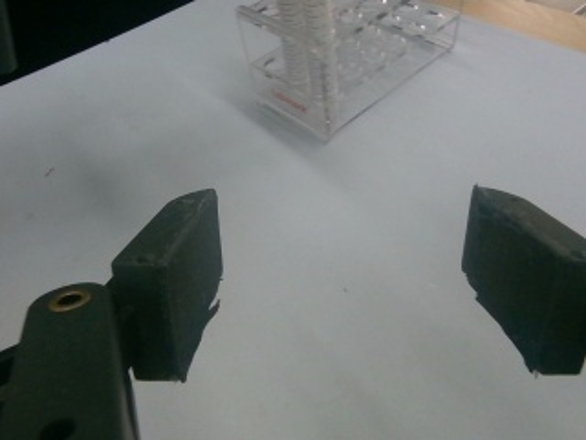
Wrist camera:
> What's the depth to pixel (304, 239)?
about 23.2cm
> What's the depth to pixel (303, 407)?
about 17.7cm
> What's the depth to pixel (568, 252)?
about 6.9cm
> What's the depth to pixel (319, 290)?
about 21.1cm
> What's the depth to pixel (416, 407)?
about 17.0cm
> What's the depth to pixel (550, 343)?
about 7.3cm
